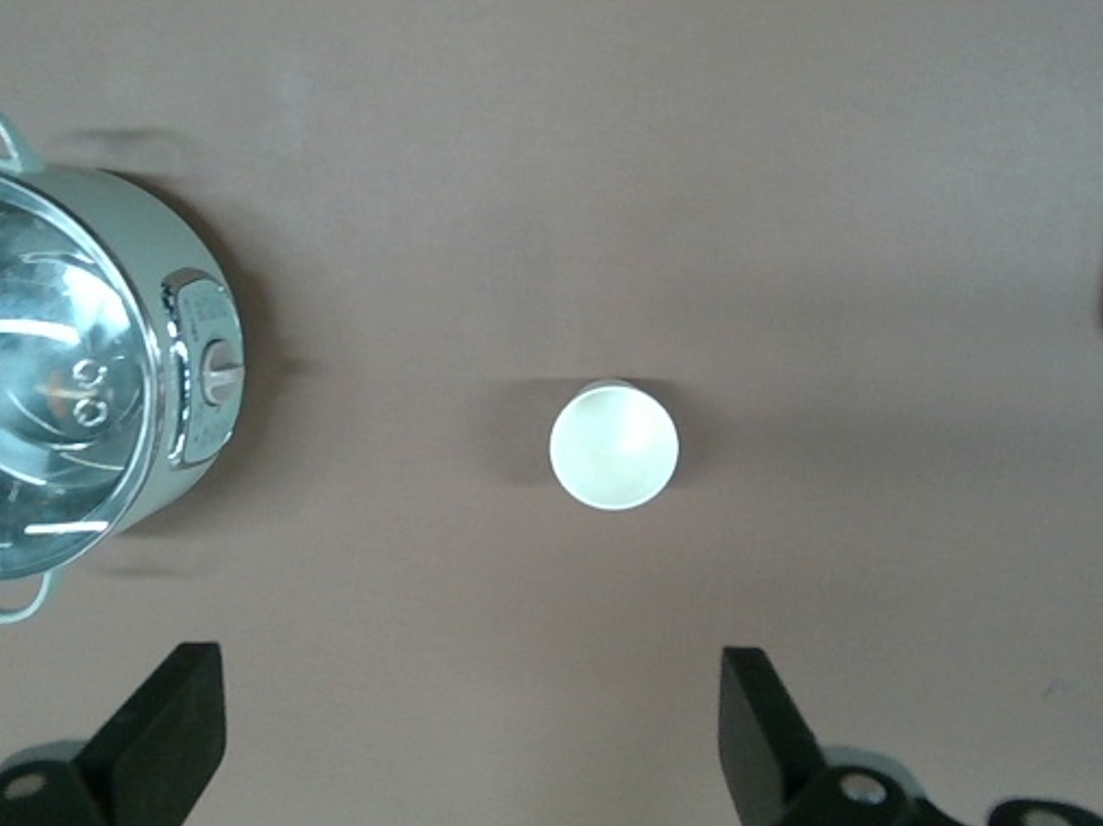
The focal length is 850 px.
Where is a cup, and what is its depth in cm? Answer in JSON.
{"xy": [612, 435], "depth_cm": 50.8}
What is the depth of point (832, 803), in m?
0.102
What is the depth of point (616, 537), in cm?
60.7
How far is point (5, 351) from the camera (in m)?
0.519
